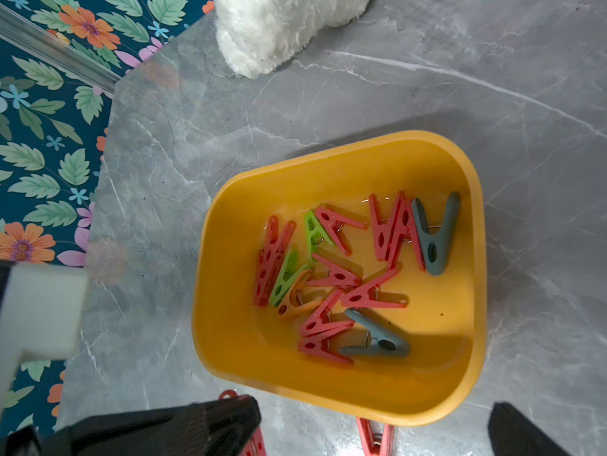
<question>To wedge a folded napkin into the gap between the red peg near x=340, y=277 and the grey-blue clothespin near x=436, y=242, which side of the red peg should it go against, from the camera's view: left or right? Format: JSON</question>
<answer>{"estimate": "right"}</answer>
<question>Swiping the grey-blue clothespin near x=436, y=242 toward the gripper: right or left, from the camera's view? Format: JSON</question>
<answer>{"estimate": "left"}</answer>
